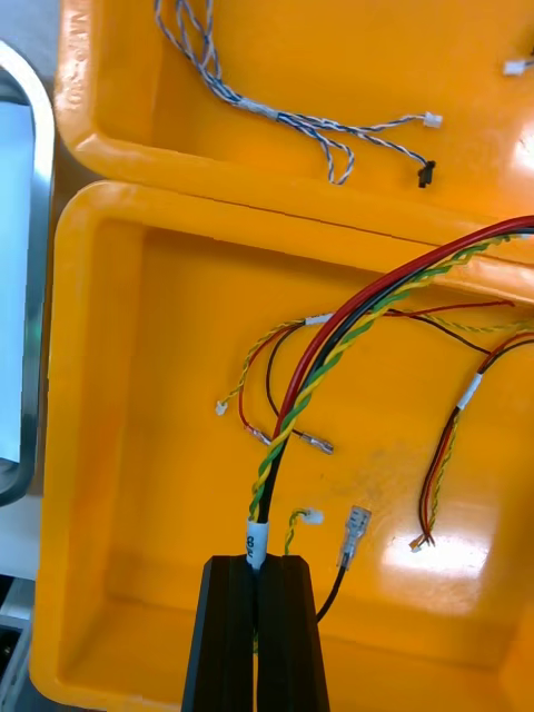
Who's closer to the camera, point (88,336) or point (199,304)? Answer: Point (88,336).
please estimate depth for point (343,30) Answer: 214 mm.
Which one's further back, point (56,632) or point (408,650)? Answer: Point (408,650).
